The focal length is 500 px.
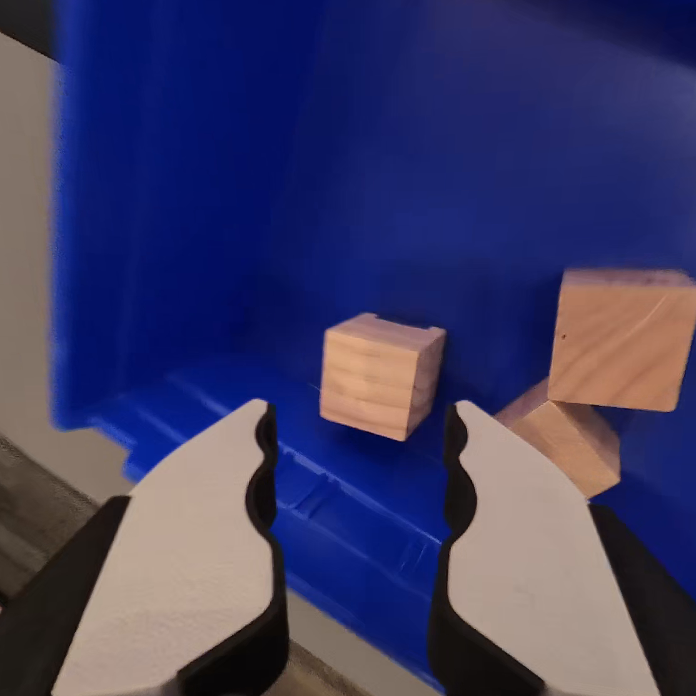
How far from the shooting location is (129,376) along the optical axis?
0.210 metres

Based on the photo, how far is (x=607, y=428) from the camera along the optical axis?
195mm

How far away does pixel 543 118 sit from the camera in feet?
0.627

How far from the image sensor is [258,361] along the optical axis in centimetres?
26.3

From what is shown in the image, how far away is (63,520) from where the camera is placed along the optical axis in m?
1.758

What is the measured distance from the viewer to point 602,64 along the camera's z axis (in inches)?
7.11

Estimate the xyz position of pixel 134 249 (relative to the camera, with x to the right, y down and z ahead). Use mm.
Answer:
(-73, -31, 187)

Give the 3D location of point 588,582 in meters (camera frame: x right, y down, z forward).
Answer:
(0.037, 0.036, 0.070)

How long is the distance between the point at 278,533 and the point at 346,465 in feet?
0.163

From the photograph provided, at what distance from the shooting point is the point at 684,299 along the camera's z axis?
0.483 ft

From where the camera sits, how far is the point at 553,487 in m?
0.092

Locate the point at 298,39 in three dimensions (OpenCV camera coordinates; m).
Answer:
(-0.017, -0.109, 0.211)

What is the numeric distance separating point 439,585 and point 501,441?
0.044 metres

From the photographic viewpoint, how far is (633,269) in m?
0.186
